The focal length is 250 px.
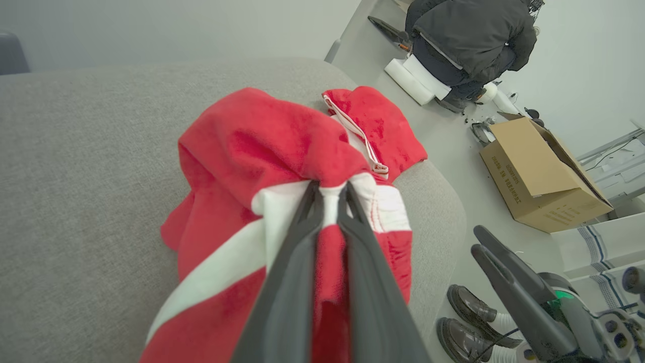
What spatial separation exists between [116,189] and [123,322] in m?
0.103

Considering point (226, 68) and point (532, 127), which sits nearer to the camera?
point (226, 68)

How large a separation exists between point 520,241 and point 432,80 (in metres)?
1.078

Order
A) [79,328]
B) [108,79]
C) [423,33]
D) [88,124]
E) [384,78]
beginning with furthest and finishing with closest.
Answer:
1. [384,78]
2. [423,33]
3. [108,79]
4. [88,124]
5. [79,328]

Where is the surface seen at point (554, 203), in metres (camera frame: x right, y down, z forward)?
(1.128, 0.144, 1.154)

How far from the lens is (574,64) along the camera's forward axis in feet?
7.102

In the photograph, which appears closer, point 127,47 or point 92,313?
point 92,313

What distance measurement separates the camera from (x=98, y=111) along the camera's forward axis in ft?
0.772

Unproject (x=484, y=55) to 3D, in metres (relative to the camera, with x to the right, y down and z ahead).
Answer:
(0.917, -0.668, 1.365)

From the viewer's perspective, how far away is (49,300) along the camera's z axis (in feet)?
0.473

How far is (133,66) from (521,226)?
1.763m

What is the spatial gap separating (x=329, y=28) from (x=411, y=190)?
0.780m

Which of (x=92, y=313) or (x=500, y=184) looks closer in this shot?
(x=92, y=313)

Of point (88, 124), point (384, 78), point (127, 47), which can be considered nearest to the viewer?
point (88, 124)

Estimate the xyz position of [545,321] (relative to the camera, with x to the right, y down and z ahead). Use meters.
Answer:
(0.139, 0.092, 0.145)

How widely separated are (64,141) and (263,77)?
0.889ft

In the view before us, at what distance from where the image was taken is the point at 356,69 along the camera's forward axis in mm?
1599

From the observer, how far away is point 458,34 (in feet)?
4.504

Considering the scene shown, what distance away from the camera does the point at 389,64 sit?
1749 mm

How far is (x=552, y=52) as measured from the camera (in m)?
2.255

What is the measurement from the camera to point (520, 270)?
0.652 ft

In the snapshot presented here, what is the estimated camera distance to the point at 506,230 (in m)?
1.250

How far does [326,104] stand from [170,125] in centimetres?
24.9
